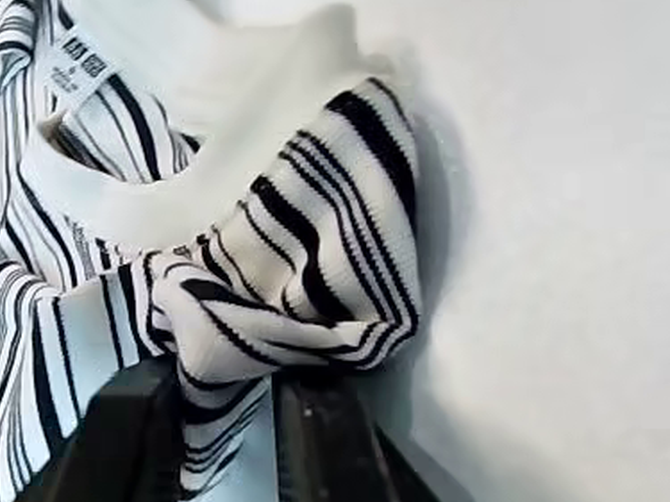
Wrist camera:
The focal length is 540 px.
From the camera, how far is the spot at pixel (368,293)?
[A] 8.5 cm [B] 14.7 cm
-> [A] 8.5 cm
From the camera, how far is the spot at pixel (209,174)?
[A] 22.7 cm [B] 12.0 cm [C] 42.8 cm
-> [B] 12.0 cm
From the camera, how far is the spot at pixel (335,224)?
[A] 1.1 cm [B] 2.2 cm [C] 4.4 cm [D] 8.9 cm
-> [D] 8.9 cm
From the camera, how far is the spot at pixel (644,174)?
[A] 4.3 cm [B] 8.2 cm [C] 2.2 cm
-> [B] 8.2 cm
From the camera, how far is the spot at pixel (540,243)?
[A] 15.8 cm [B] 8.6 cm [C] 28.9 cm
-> [B] 8.6 cm
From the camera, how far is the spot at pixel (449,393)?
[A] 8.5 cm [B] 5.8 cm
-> [A] 8.5 cm
